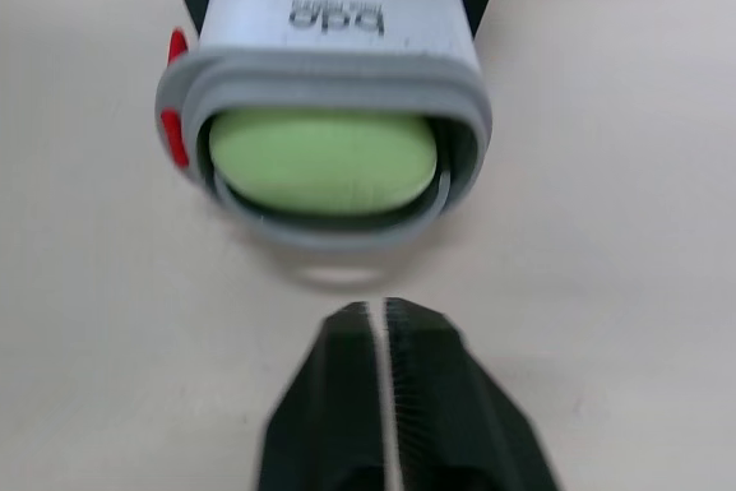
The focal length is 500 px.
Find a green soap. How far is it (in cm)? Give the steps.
Location: (311, 162)
Edge pixels: (211, 159), (436, 165)
Size in pixels = √((436 - 211)² + (165 - 159)²) = 225 px
Real size ≈ 4.8 cm
Distance = focal length × real size / size in pixels = 500 × 4.8 / 225 = 10.7 cm
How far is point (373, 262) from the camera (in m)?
0.137
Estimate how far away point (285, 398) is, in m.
0.073
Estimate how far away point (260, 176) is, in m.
0.103
